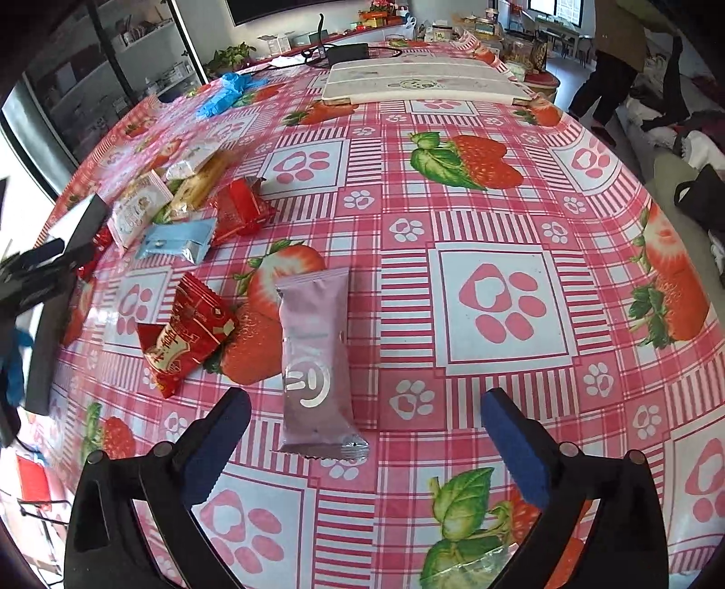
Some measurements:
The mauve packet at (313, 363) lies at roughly 4.5 in from the camera.
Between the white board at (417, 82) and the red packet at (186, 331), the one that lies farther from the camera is the white board.
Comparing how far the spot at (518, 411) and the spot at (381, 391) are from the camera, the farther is the spot at (381, 391).
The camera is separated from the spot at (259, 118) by 10.3 in.
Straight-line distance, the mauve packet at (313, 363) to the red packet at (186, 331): 2.7 in.
